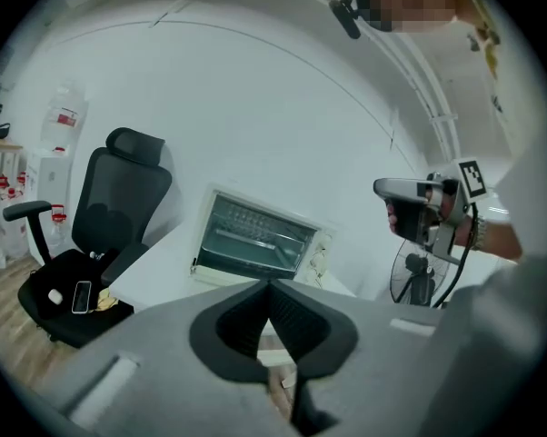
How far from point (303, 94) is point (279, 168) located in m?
0.58

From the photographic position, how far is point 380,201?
115.3 centimetres

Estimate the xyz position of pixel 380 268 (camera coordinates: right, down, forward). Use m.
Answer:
(1.321, 0.629, 1.419)

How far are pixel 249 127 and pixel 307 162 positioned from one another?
0.43 meters

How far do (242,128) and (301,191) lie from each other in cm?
53.6

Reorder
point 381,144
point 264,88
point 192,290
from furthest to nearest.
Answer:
point 381,144, point 264,88, point 192,290

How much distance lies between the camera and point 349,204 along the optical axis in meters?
1.03

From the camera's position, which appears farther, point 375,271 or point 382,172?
point 375,271

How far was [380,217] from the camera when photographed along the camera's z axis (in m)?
1.20

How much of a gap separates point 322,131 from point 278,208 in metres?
0.82

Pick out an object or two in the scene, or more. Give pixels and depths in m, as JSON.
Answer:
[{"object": "lowered door", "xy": [216, 273], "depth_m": 0.365}, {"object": "rack", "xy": [251, 244], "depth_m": 0.577}]

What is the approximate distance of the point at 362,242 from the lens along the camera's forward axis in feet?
3.88

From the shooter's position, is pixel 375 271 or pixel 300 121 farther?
pixel 375 271

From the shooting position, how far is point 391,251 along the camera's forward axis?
142.0 cm

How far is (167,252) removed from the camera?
0.38 m

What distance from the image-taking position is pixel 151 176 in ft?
1.76

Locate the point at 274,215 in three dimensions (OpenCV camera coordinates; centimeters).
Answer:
(0.4, -0.8, 39.0)

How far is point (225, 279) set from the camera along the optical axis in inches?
14.49
